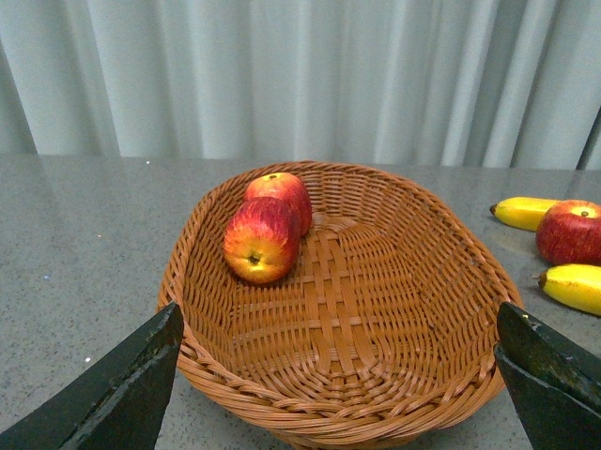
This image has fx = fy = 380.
### Tell me the sideways offset of the red apple at [285, 187] relative to the end effector.
Best guess: 2.3 cm left.

### Is the brown wicker basket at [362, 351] left or right of the gripper, and by how much?
About 3.6 cm right, I think.

### What's the distance between the gripper's fingertips and the banana at [570, 283]?
roughly 31.8 cm

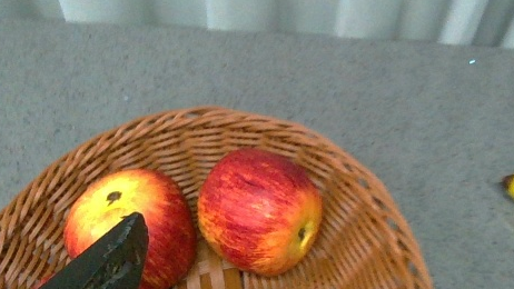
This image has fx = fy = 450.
### Tell me the sideways offset of the apple at [258, 198] relative to the end effector.
Best guess: 2.4 cm left.

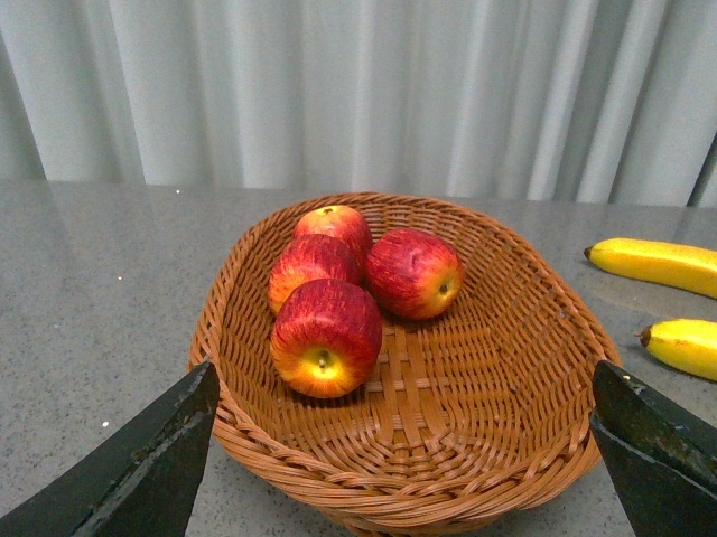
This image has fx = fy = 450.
### Tell me the sideways offset of the brown wicker basket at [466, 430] relative to the end effector.
Best guess: 5.5 cm right.

